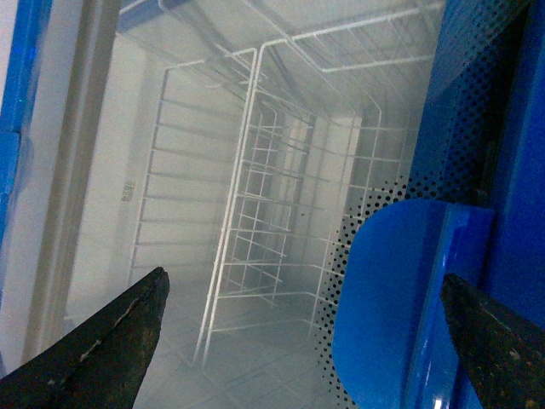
Query: Relative to the gripper, is the blue lid handle near <400, 298> on the left?
Result: no
